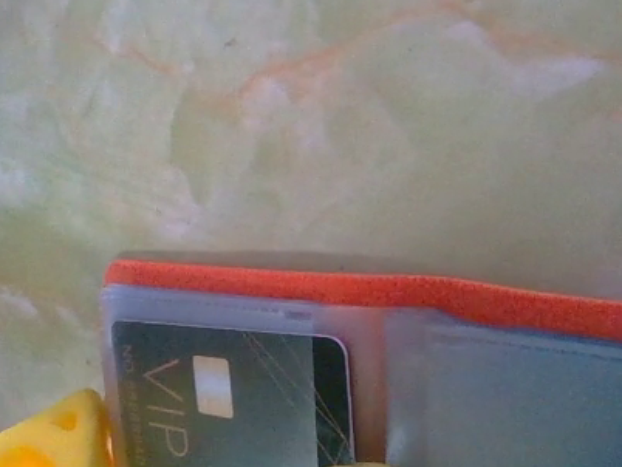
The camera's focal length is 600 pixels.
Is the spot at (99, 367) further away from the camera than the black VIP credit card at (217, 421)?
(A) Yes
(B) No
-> A
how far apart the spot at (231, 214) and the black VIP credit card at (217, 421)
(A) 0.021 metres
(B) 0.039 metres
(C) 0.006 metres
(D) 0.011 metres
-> B
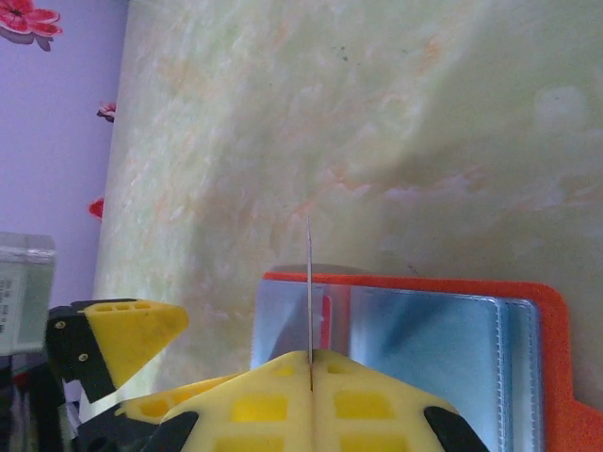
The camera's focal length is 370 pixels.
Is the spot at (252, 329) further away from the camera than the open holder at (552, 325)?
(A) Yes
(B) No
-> A
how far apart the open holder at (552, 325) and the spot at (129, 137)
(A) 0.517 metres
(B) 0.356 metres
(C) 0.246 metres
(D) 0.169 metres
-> A
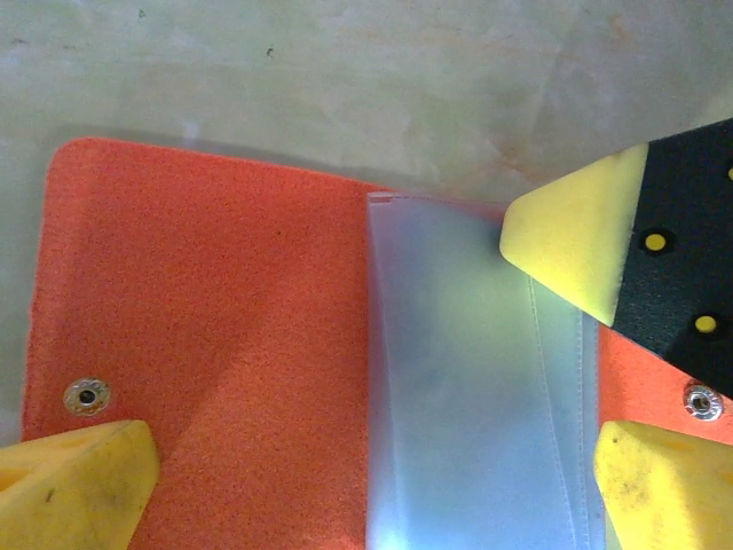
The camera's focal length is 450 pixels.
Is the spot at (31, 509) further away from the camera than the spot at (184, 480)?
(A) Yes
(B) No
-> B
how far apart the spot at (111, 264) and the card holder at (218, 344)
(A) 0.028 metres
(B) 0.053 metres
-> A
